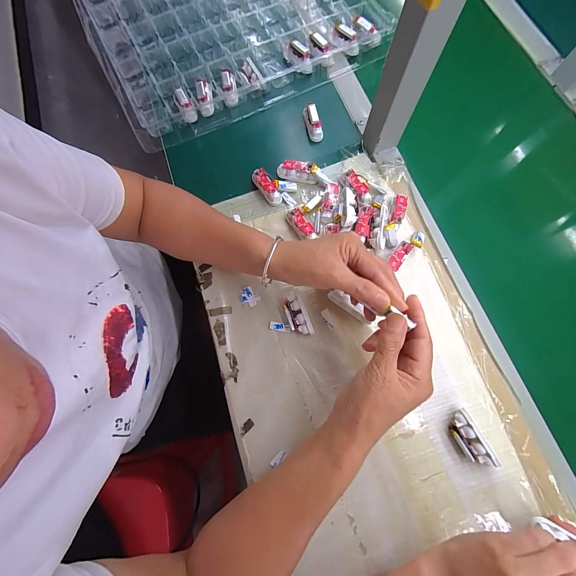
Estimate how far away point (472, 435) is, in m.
0.30
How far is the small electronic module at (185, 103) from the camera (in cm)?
43.2
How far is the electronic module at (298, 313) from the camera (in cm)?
34.6
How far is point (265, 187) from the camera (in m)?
0.39
